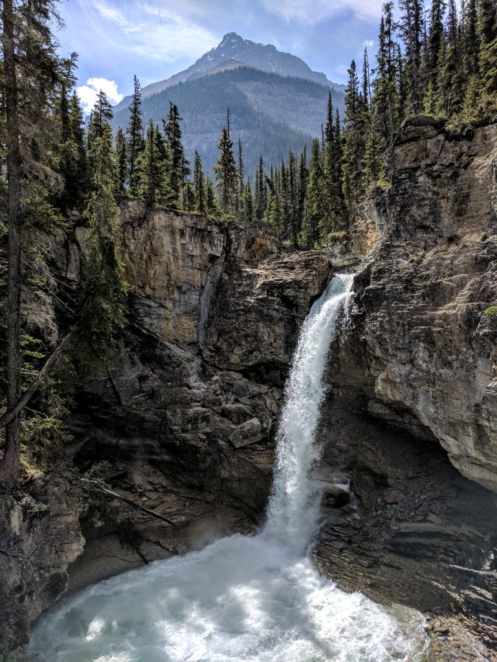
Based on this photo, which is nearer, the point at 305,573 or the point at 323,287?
the point at 305,573

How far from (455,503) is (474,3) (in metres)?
52.1

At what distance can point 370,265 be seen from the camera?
59.6 feet

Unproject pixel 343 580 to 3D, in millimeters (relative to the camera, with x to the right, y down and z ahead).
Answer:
(3781, 9948, 15000)

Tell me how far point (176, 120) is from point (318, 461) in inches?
1428

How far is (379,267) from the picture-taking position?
17.6m

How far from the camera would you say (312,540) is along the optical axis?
1728cm

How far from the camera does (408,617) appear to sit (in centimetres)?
1284

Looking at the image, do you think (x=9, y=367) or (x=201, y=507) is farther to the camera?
(x=201, y=507)

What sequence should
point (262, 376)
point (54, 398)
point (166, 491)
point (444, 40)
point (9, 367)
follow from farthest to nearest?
point (444, 40) → point (262, 376) → point (166, 491) → point (54, 398) → point (9, 367)

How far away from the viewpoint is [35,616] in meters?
11.9

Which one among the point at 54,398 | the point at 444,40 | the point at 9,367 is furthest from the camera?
the point at 444,40

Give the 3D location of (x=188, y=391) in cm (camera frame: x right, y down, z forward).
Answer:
(-351, 355, 2208)

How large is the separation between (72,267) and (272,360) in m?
12.8

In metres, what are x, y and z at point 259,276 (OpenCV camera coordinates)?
(0.72, -3.66, 25.20)

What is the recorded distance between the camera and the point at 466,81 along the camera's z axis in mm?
31984

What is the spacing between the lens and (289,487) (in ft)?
61.9

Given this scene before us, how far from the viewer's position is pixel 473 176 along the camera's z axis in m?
15.8

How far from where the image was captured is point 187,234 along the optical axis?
80.5ft

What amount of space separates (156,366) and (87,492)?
8526 millimetres

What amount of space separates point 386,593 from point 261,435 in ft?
29.4

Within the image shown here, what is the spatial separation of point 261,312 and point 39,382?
1463 cm
